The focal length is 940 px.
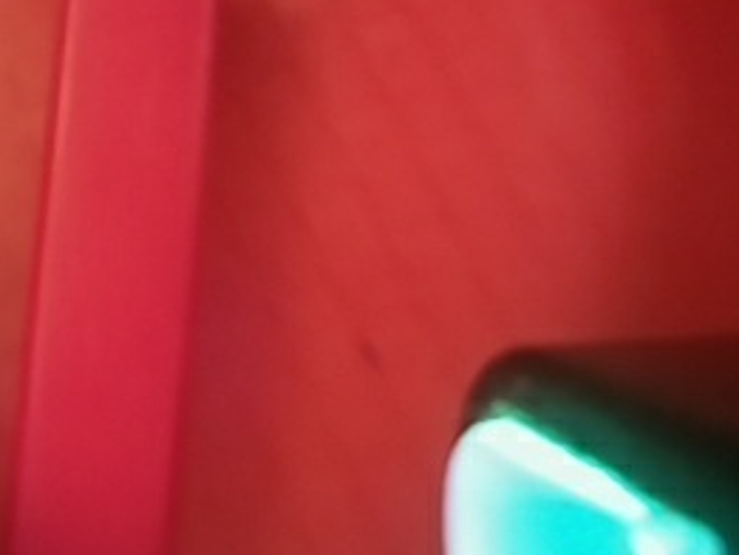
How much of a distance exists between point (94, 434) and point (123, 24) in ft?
0.123

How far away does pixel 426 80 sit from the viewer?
117 mm

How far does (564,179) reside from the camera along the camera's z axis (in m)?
0.122

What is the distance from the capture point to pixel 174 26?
8.5 centimetres

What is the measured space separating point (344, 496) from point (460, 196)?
38mm

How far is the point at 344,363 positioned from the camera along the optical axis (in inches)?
4.47

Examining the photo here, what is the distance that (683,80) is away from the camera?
12.5cm

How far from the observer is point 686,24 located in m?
0.125

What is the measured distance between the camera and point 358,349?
0.114 m

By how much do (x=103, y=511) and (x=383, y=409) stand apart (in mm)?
41

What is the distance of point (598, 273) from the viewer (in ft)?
0.402

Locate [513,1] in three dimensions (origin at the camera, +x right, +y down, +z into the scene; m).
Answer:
(0.018, -0.034, 0.121)

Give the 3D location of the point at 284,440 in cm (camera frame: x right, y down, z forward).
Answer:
(-0.9, 1.9, 11.1)

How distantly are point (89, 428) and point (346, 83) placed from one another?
0.054 meters

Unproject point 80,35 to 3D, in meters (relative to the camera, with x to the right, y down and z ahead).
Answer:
(-0.026, -0.022, 0.082)

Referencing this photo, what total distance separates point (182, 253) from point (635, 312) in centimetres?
6.2

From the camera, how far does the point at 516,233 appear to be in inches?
4.72
